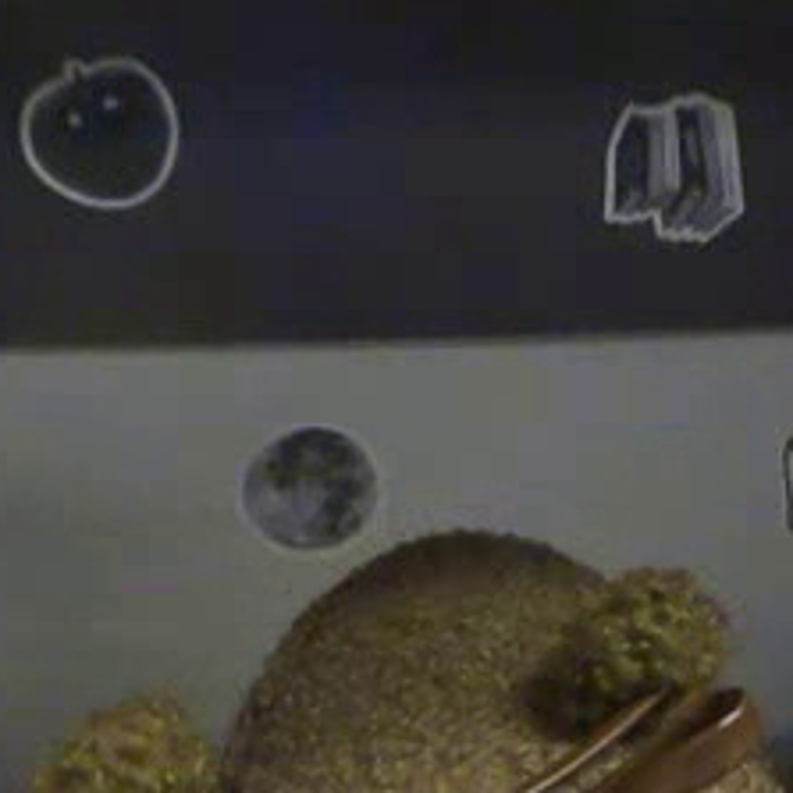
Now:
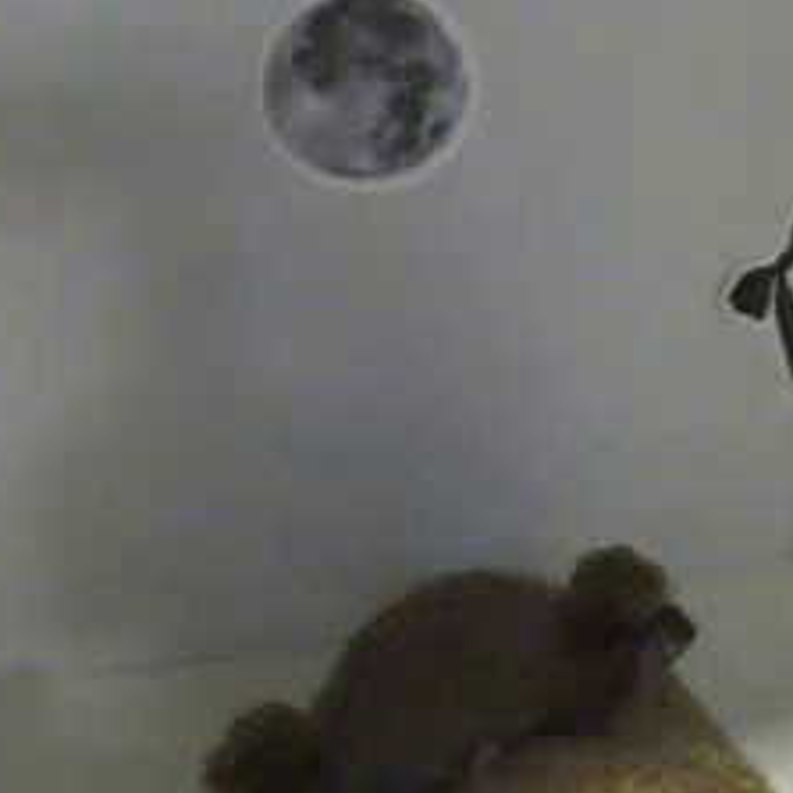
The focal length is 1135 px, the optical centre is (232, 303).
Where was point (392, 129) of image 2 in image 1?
[324, 519]
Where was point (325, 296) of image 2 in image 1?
[260, 618]
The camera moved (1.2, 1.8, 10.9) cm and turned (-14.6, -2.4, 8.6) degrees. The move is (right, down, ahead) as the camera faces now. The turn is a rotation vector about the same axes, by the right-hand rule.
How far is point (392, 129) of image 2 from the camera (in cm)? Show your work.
Match in image 1: (324, 519)
Lens distortion: too large to triangulate
Depth by eye ≈ 20.8 cm
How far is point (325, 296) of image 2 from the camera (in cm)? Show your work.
Match in image 1: (260, 618)
Lens distortion: too large to triangulate
Depth by eye ≈ 22.4 cm
